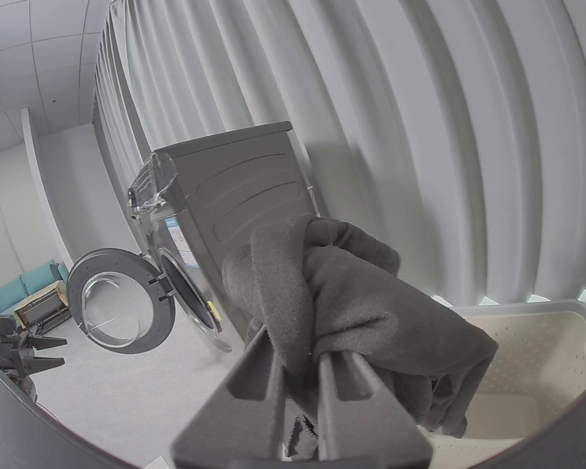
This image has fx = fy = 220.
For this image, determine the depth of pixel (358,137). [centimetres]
roughly 64.9 centimetres

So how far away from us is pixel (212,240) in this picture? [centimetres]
roughly 44.0 centimetres

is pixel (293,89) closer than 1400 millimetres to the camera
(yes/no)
yes

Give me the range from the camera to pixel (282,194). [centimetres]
roughly 58.7 centimetres

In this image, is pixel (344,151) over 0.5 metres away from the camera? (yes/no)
yes

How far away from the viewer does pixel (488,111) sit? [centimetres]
roughly 40.3 centimetres

